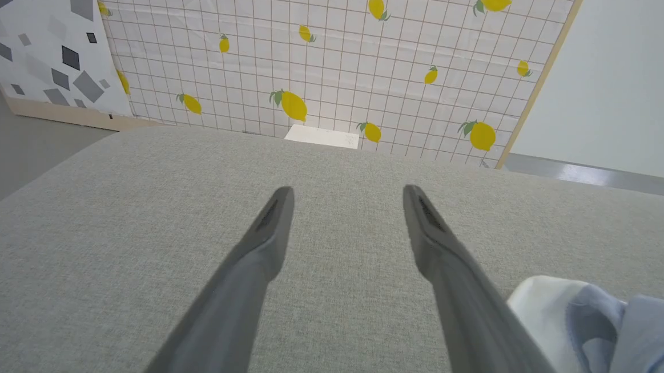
What depth would a depth sensor at the camera report for the lemon-patterned panel at column 316, row 55?
=> Looks like 776 millimeters.
Depth of the point at column 87, row 172 from the viewer?
=> Depth: 300 millimeters.
What's the distance to the point at column 534, row 206 from the camera position?
=> I'd say 308 millimeters.
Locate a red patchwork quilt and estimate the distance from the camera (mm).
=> I can't see the red patchwork quilt here.
